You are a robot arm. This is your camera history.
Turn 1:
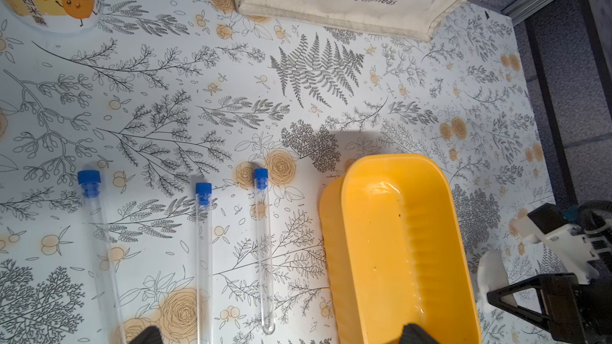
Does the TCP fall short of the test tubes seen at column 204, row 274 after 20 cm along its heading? No.
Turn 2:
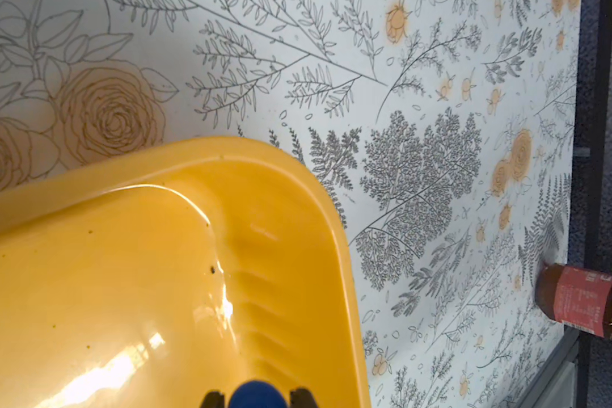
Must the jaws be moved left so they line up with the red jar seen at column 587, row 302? No.
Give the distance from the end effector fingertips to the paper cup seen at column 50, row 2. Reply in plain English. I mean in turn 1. Distance from the fingertips to the paper cup seen at column 50, row 2: 28.4 cm.
